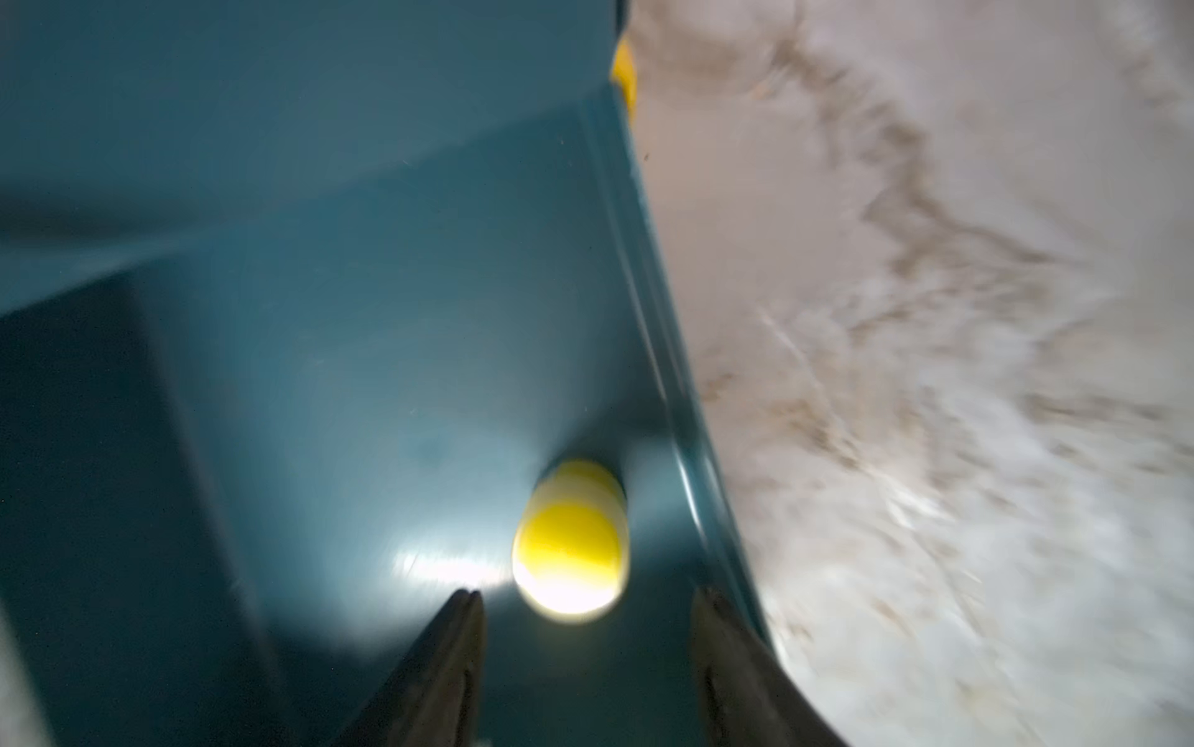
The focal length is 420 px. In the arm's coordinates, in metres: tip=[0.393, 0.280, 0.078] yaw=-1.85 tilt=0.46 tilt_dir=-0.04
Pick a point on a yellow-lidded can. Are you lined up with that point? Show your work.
Yellow-lidded can: pixel (574, 533)
Spot straight below the gripper: (599, 565)
Error right in the image ≈ -0.007 m
Error up in the image ≈ 0.007 m
Image right, in the arm's axes = (cos(yaw), sin(yaw)) = (cos(-1.85), sin(-1.85)) = (-0.276, -0.961)
Image up, in the arm's axes = (-sin(yaw), cos(yaw)) = (0.961, -0.276)
Move = error right × image right + error up × image up = -0.007 × (-0.276, -0.961) + 0.007 × (0.961, -0.276) = (0.009, 0.005) m
Target = tip + move = (0.393, 0.280) + (0.009, 0.005) = (0.402, 0.285) m
Length of the move = √(0.009² + 0.005²) = 0.010 m
Lined up (within 0.02 m)? 0.010 < 0.02, so yes
